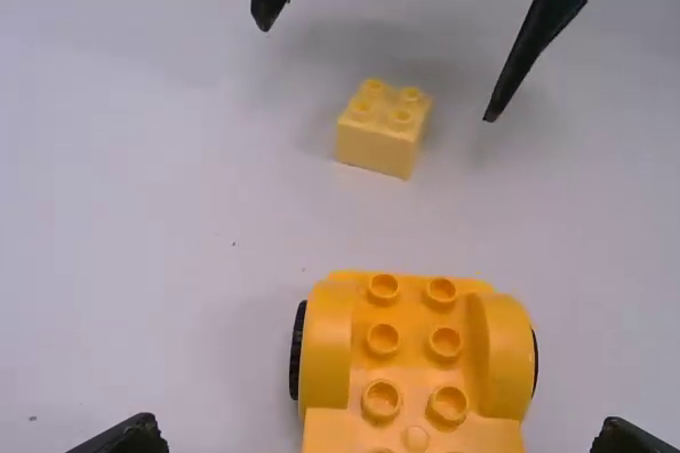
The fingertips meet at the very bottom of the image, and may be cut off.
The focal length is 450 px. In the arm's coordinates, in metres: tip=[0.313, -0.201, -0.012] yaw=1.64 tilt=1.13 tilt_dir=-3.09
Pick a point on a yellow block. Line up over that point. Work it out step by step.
Yellow block: at (383, 128)
Going straight down, the gripper lands at: (377, 447)
Error right in the picture ≈ 0.003 m
Error up in the picture ≈ 0.120 m
Picture right, in the arm's axes = (cos(yaw), sin(yaw)) = (cos(1.64), sin(1.64)) = (-0.069, 0.998)
Picture up, in the arm's axes = (-sin(yaw), cos(yaw)) = (-0.998, -0.069)
Move = error right × picture right + error up × picture up = 0.003 × (-0.069, 0.998) + 0.120 × (-0.998, -0.069) = (-0.120, -0.005) m
New position = tip + move = (0.313, -0.201) + (-0.120, -0.005) = (0.193, -0.206) m
Length of the move = √((-0.120)² + (-0.005)²) = 0.120 m
Lined up already (within 0.02 m)? 0.120 ≥ 0.02, so no
